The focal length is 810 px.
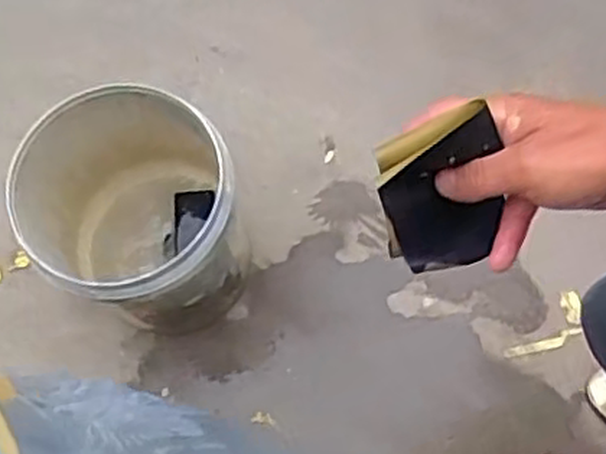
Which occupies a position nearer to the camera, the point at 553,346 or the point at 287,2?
the point at 553,346

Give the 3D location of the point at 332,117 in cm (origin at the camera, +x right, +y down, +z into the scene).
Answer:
(5.6, -20.8, 153.1)

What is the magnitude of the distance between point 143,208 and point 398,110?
530 mm

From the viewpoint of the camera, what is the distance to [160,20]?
62.31 inches

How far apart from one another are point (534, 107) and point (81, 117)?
34.54 inches

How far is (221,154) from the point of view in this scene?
1133mm

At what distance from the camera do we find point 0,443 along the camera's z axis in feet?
1.47

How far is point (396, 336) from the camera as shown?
134.7 centimetres

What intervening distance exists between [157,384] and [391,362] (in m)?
0.39

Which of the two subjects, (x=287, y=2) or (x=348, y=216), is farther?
(x=287, y=2)

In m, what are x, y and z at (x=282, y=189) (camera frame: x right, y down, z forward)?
(-0.037, -0.066, 1.432)

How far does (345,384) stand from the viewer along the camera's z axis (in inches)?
52.26

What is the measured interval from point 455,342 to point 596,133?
0.97m

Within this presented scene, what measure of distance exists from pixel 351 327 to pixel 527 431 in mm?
336

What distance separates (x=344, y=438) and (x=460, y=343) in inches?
9.80

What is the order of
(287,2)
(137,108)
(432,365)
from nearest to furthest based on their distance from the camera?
(137,108) → (432,365) → (287,2)

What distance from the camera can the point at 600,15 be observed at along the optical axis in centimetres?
169.9

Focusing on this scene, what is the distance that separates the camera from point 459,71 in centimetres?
161.0

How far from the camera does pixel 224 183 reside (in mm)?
1126

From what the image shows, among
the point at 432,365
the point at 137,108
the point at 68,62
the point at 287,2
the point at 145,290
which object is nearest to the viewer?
the point at 145,290

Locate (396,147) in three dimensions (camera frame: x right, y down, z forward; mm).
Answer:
(48, -41, 419)

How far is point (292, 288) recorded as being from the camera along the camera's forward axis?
1.37m
